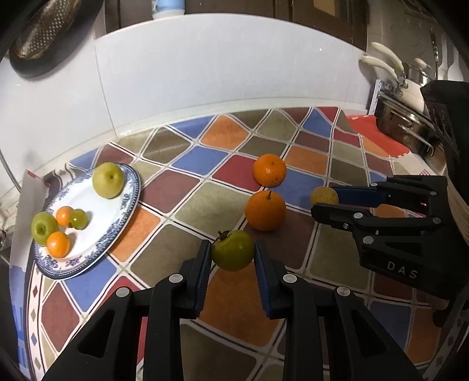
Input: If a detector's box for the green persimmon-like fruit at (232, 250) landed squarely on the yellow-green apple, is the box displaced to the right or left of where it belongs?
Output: Left
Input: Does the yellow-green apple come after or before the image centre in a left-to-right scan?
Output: Before
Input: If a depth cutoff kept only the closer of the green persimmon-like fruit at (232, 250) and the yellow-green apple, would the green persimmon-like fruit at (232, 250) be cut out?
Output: No
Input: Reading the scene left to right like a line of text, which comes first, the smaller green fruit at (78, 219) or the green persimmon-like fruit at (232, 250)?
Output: The smaller green fruit
